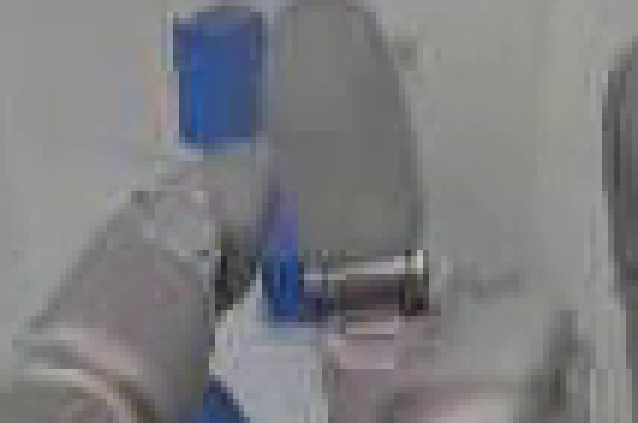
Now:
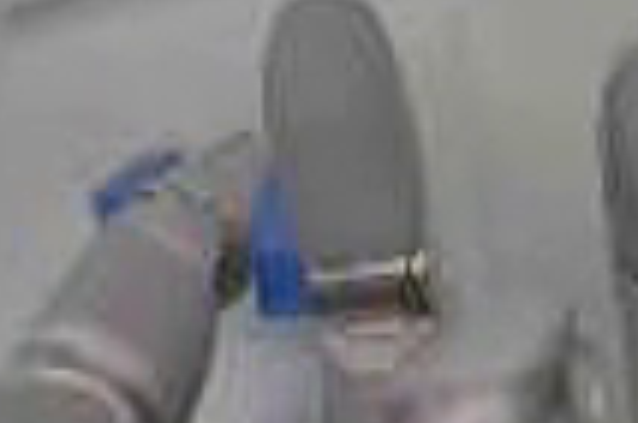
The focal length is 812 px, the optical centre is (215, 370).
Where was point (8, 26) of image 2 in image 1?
out of view
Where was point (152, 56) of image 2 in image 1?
out of view
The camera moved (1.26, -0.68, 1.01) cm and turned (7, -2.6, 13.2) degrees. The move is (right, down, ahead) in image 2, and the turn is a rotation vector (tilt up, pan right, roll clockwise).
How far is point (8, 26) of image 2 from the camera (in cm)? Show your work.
Match in image 1: out of view, so can't triangulate
Depth by eye ≈ 18.1 cm
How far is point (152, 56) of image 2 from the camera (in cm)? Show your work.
Match in image 1: out of view, so can't triangulate
Depth by eye ≈ 15.7 cm
